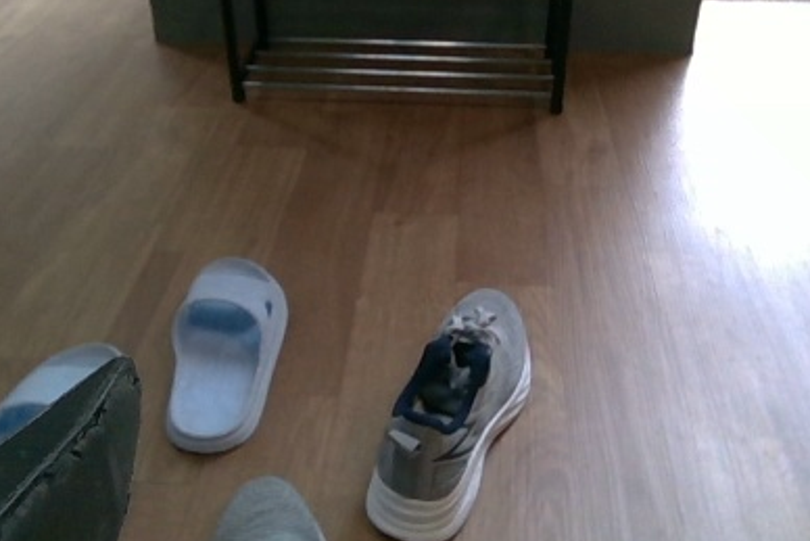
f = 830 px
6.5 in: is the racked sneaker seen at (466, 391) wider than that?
no
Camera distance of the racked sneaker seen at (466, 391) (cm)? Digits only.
66.5
